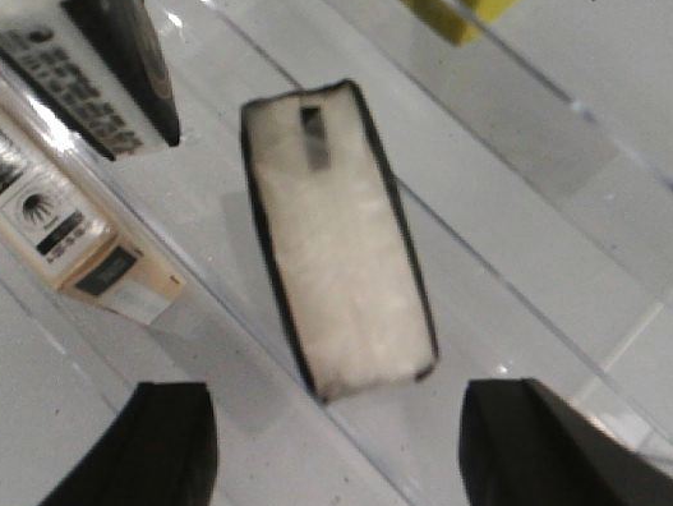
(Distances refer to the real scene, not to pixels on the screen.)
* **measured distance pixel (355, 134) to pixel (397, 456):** 168 millimetres
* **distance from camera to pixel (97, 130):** 168 millimetres
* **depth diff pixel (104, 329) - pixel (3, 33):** 130 millimetres
